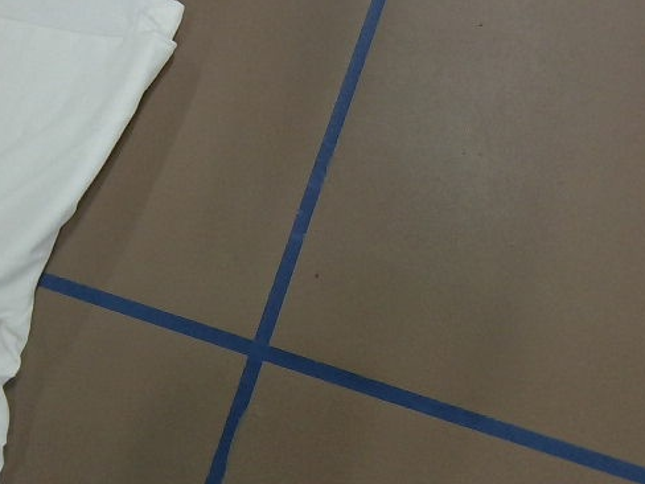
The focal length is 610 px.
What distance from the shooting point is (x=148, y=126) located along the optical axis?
426mm

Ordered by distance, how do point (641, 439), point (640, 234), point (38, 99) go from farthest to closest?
point (38, 99), point (640, 234), point (641, 439)

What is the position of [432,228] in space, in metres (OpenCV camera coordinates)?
(0.073, -0.009, 0.404)

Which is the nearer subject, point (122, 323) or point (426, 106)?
point (122, 323)

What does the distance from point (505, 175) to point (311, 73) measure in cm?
15.1

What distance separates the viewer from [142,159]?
0.420m

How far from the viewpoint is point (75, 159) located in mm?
401

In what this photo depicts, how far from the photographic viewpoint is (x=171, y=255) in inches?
15.88

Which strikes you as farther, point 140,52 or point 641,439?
point 140,52

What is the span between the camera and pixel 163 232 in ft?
1.336

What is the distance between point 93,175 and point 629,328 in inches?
14.04

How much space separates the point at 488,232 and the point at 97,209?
0.862 ft

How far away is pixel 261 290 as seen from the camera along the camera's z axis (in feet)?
1.303

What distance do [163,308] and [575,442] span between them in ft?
0.878

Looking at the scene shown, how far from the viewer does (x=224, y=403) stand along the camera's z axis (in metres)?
0.382

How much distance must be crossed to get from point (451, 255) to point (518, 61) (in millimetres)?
149

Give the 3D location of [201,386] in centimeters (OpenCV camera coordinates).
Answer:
(-7.6, 9.1, 38.4)

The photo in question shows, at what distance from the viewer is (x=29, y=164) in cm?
41.4

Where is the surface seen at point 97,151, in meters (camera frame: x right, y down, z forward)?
(-0.150, -0.060, 0.401)

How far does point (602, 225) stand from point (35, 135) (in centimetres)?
39.0

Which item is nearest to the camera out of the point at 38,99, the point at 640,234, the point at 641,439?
the point at 641,439

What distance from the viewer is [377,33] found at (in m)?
0.436

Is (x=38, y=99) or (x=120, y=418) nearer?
(x=120, y=418)
